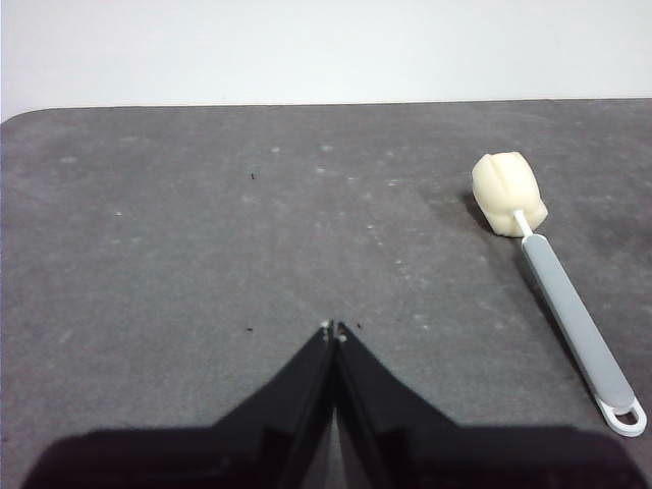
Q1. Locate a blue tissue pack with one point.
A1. No blue tissue pack in view, so I can't say.

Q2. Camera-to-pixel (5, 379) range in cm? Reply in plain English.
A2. Seen from the camera, pixel (5, 379) lies at a depth of 26.6cm.

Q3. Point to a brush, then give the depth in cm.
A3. (555, 281), 32.3cm

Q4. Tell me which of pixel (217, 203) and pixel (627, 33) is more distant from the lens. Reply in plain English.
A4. Measured from the camera, the farther of pixel (217, 203) and pixel (627, 33) is pixel (627, 33).

